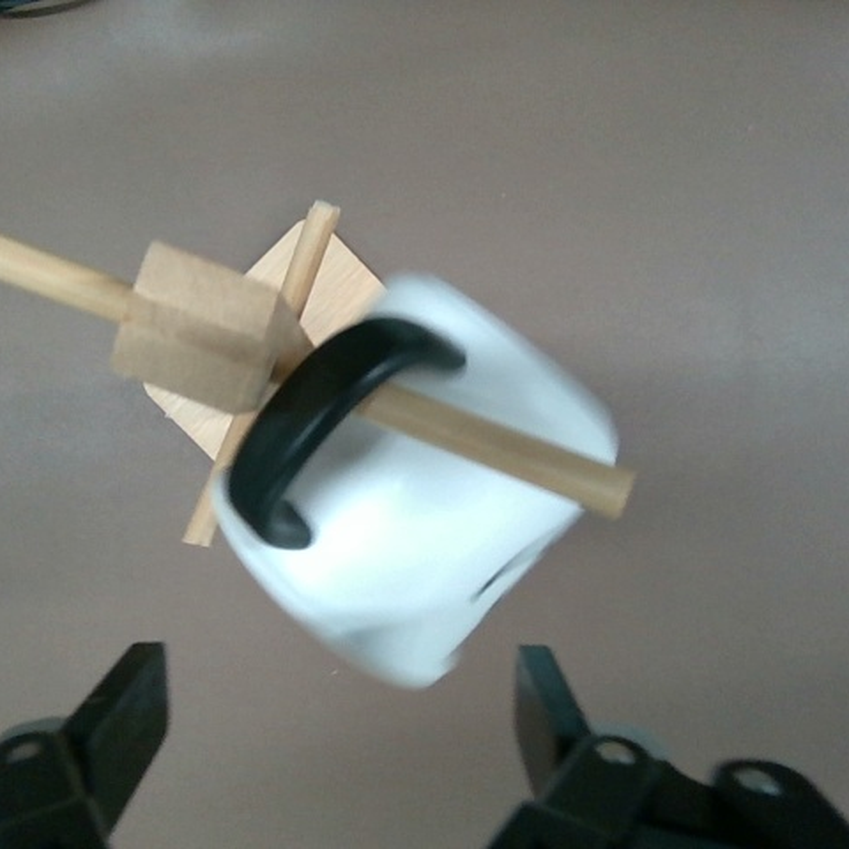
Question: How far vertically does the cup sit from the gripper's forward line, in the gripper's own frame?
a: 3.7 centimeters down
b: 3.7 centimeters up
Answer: b

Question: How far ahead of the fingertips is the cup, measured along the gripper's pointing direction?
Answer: 0.9 centimeters

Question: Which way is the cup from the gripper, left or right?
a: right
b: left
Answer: a

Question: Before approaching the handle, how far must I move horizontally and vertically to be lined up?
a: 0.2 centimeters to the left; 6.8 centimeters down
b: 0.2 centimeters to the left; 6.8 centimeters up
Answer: b

